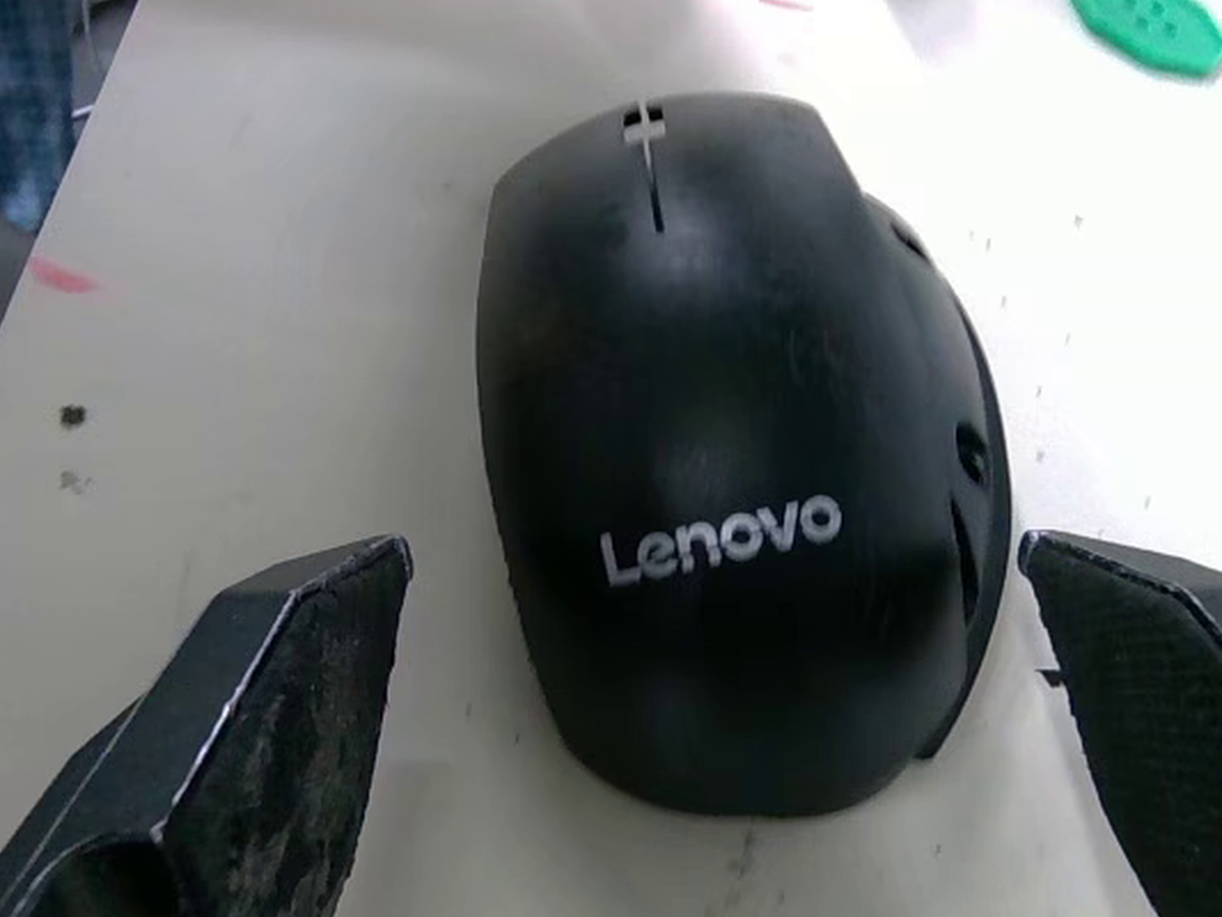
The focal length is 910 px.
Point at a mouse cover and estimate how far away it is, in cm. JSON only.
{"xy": [737, 571], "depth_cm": 9.7}
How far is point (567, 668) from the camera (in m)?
0.10
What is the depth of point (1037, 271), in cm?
18.3
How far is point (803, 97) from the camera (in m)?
0.20
